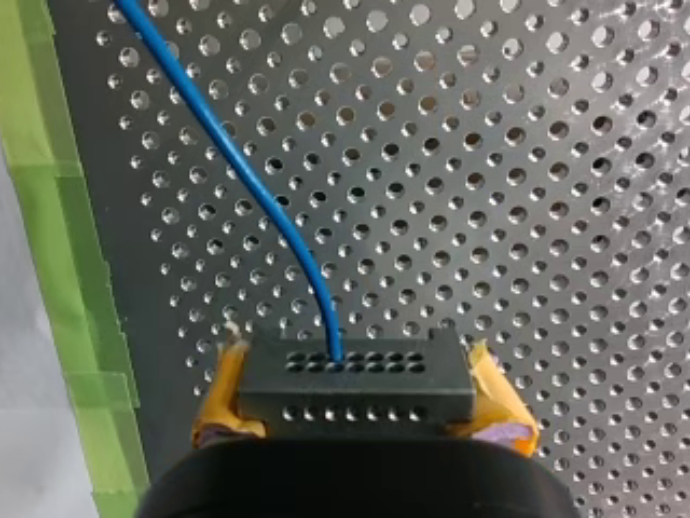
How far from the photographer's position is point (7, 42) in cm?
31.9

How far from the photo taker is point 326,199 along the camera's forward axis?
1.116 ft

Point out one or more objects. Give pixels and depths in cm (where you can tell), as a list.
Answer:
- perforated table [581, 216]: 33.1 cm
- black connector [356, 378]
- blue cable [249, 184]

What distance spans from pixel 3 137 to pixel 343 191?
17.8 cm

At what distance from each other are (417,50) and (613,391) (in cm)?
22.0

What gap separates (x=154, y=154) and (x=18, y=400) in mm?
193

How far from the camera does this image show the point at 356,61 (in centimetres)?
31.0

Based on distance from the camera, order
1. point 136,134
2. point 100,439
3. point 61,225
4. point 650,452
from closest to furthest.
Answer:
point 136,134 → point 61,225 → point 650,452 → point 100,439

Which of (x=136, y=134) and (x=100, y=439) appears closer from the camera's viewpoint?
(x=136, y=134)

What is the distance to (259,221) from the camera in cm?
34.4

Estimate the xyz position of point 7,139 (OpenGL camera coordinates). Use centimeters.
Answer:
(-17.4, 6.2, -33.8)

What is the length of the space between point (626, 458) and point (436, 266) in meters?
0.17

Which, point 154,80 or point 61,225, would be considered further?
point 61,225

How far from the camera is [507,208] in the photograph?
33.2cm

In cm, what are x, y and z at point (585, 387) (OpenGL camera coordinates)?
(13.7, -7.3, -36.9)

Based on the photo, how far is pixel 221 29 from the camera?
1.014 ft

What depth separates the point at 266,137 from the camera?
12.87 inches

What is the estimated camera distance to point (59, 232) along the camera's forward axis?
0.36 m
